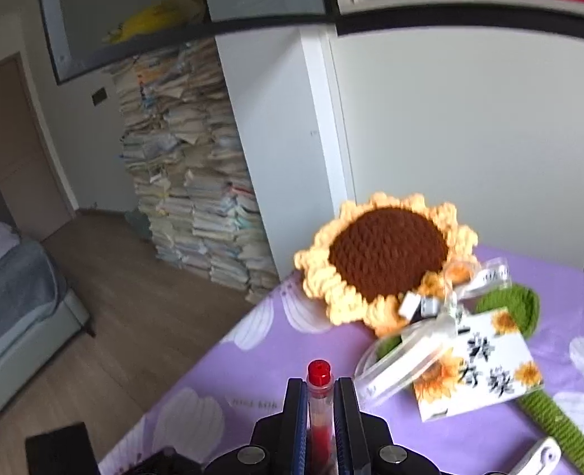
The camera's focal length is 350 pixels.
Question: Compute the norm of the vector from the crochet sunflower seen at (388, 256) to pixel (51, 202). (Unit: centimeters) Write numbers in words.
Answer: three hundred eighty-two centimetres

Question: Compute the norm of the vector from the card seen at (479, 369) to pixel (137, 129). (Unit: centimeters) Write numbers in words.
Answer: one hundred thirty-nine centimetres

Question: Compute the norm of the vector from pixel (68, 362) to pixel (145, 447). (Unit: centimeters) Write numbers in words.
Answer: one hundred twenty-six centimetres

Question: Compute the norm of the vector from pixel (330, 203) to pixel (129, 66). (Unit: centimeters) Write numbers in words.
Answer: ninety-six centimetres

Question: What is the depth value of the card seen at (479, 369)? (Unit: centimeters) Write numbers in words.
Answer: twenty-three centimetres

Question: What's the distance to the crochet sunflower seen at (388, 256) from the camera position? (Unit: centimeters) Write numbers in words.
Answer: thirty-three centimetres

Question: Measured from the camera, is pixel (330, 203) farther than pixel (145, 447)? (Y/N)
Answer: Y

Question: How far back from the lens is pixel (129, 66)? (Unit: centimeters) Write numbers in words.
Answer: one hundred eight centimetres

